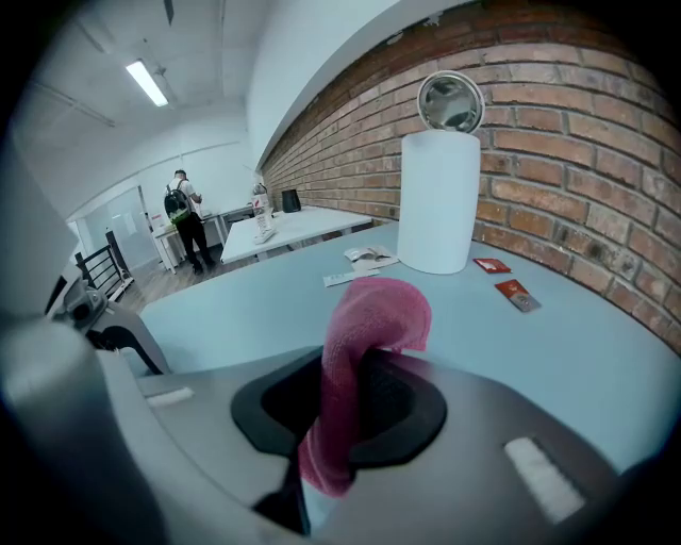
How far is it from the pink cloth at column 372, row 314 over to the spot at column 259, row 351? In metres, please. 0.138 m
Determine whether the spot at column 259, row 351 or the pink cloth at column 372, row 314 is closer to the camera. the pink cloth at column 372, row 314
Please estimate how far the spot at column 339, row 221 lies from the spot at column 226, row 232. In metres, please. 3.012 m
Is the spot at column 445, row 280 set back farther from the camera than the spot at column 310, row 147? no
